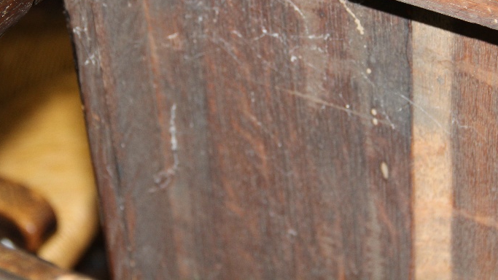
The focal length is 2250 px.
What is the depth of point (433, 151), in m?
0.86
